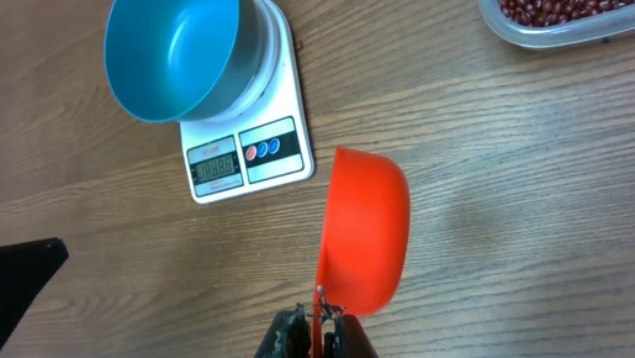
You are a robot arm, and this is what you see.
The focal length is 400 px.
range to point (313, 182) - 0.40m
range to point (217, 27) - 0.42m
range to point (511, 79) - 0.33m
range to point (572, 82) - 0.31m
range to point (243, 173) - 0.42m
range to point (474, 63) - 0.34m
